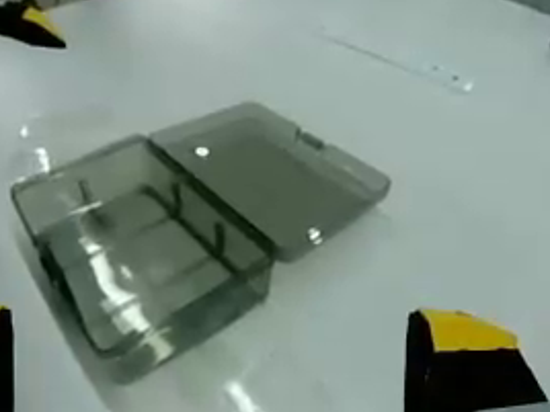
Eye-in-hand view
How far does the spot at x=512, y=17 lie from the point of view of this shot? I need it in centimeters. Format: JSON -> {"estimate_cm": 77.6}
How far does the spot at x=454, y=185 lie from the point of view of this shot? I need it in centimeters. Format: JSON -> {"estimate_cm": 36.4}
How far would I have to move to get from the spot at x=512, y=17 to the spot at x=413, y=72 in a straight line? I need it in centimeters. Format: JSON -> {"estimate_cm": 47.1}
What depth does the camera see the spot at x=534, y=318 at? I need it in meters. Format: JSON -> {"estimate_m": 0.259}
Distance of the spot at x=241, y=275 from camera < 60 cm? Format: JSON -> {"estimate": true}
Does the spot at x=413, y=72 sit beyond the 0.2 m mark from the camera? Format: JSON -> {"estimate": true}
